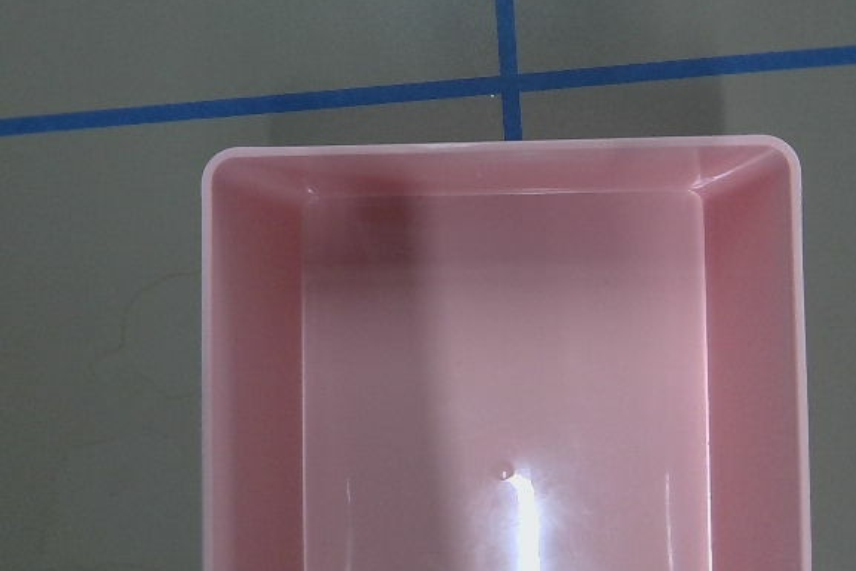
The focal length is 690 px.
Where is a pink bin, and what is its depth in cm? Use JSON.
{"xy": [506, 365], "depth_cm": 37.8}
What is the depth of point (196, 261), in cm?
39.4
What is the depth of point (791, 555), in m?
0.279
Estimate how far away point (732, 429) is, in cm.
34.4
